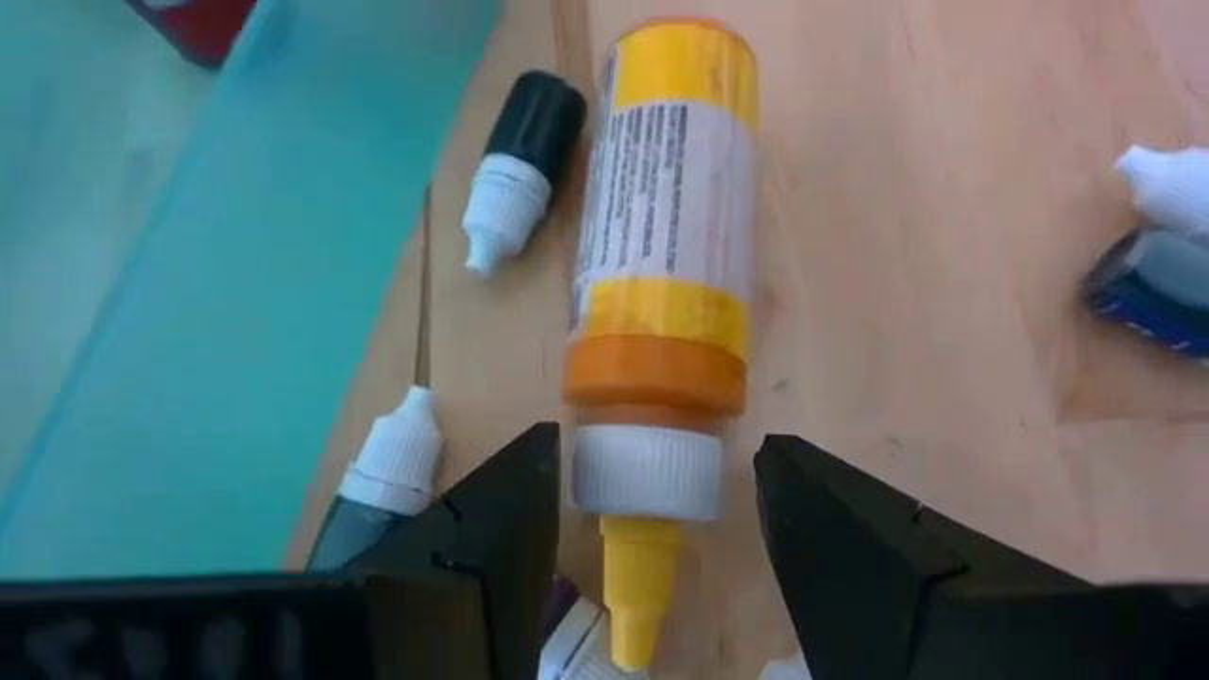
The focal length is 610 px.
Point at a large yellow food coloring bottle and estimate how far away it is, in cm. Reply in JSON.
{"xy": [660, 225], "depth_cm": 10.8}
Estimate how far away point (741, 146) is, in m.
0.116
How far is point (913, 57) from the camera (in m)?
0.150
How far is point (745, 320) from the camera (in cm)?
11.0
